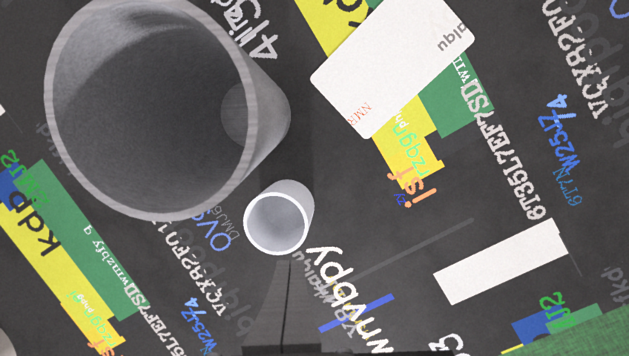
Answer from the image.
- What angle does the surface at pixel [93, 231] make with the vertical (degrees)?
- about 90°
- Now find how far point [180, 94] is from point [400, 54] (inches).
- about 5 in
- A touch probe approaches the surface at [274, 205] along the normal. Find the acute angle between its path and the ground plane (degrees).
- about 90°
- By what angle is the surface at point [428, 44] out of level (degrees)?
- about 0°
